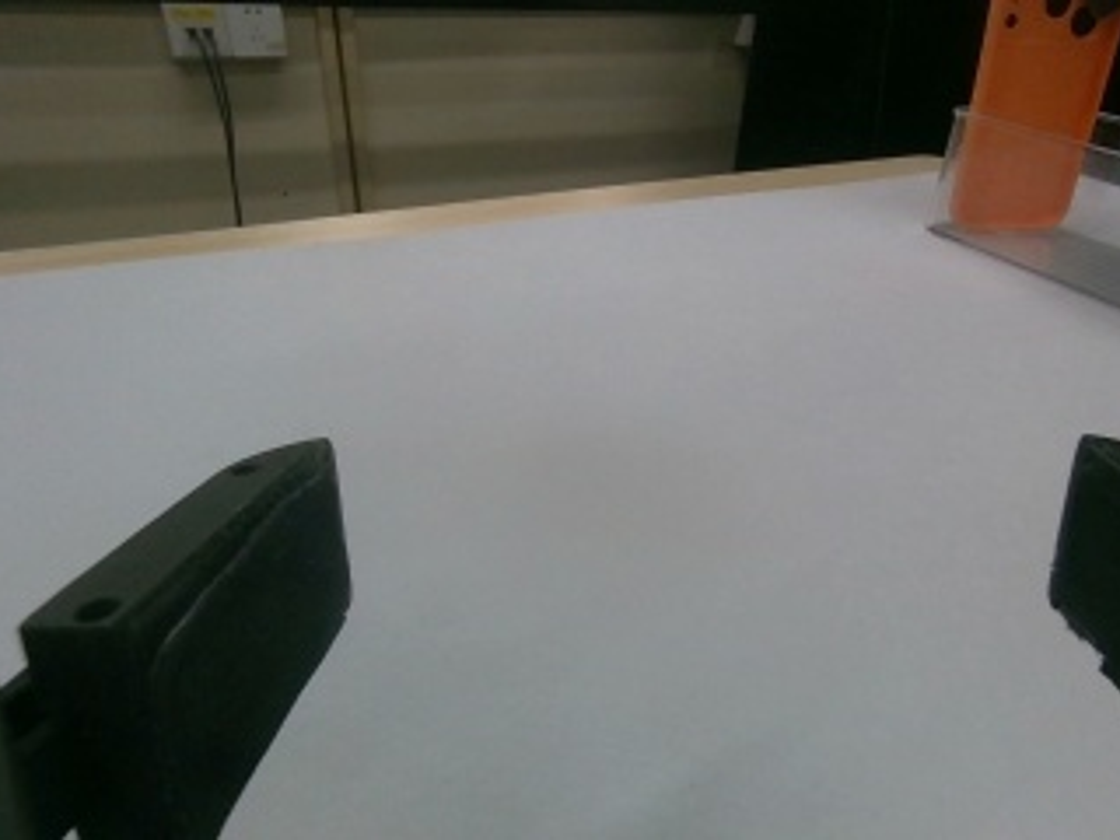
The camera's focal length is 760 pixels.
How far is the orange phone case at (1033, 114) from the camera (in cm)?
42.2
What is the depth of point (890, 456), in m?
0.271
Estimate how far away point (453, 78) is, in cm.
144.8
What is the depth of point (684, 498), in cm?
24.4
